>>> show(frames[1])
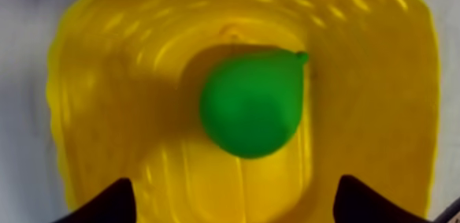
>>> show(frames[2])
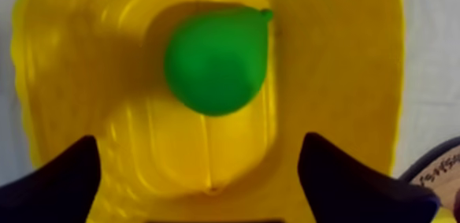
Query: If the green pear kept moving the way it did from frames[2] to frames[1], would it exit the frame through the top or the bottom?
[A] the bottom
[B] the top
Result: [A]
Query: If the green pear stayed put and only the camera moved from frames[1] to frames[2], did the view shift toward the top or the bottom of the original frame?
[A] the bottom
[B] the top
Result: [A]
